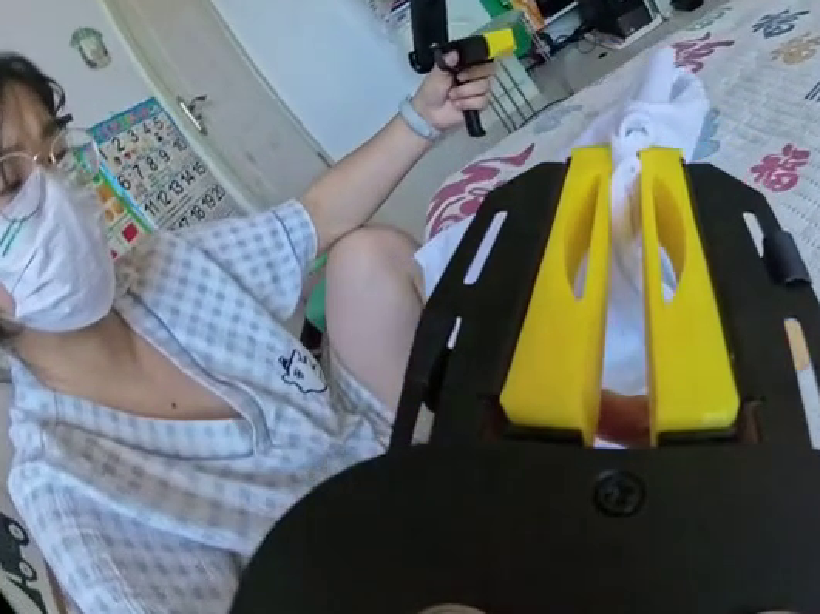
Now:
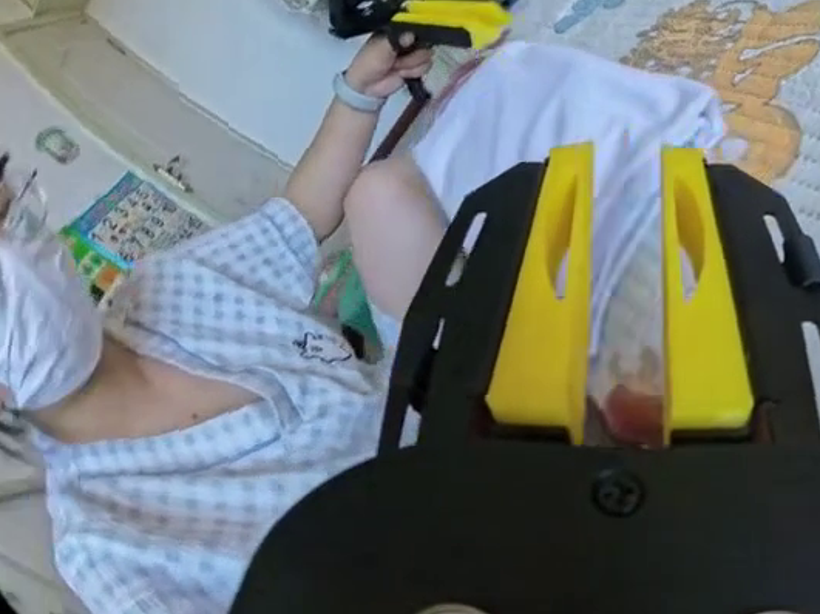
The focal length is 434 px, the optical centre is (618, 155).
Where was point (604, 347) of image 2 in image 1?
hidden
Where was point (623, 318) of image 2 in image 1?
hidden
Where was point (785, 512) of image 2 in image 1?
on the gripper
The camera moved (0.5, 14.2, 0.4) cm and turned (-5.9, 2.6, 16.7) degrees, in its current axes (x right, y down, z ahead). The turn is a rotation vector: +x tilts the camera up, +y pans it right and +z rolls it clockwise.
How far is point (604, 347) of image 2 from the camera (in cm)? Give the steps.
Match in image 1: hidden, so can't triangulate
Depth by eye ≈ 21.4 cm
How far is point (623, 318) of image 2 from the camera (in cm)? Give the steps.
Match in image 1: hidden, so can't triangulate
Depth by eye ≈ 21.5 cm
